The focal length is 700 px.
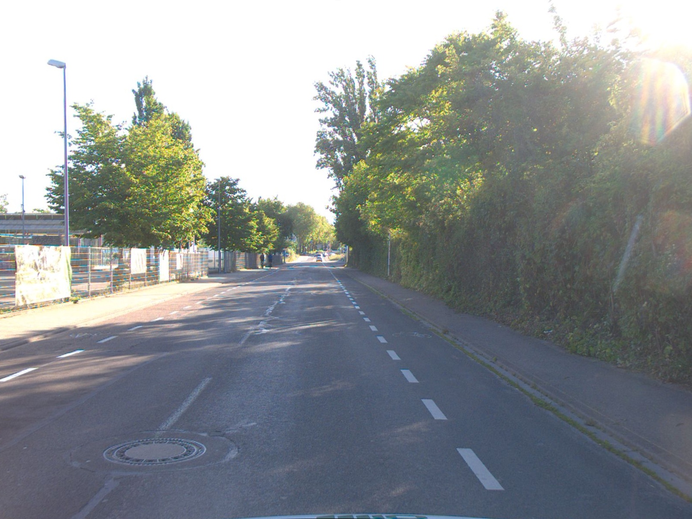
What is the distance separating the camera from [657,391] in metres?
7.68

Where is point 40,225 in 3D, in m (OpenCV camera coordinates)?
(-30.60, -3.25, 69.47)

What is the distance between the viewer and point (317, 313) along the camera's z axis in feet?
56.7

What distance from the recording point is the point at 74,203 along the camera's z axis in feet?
89.2

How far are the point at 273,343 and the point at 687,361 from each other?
6.21 m

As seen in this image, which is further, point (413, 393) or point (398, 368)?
point (398, 368)

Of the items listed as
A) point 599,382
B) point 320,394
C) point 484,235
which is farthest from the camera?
point 484,235

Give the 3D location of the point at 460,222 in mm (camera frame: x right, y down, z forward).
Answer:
(3520, -1103, 21553)

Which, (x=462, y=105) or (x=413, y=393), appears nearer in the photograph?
(x=413, y=393)

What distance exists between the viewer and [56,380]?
27.1ft

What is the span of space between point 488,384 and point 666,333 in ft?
8.89

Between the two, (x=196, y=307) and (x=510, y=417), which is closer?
(x=510, y=417)

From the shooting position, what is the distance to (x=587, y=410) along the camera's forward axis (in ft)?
23.3

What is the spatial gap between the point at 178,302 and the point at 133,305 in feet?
5.20

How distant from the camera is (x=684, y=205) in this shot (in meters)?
8.61

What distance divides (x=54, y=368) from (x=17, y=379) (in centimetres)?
79

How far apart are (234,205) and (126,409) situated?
58.2 metres

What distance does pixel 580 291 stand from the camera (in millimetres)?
13130

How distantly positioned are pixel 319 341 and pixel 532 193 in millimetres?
5755

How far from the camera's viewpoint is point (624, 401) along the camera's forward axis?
720 cm

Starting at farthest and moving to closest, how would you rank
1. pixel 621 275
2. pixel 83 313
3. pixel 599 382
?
pixel 83 313 → pixel 621 275 → pixel 599 382

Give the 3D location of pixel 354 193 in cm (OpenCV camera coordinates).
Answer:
(71, -496, 5528)

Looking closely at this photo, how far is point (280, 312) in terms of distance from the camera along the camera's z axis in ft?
58.4
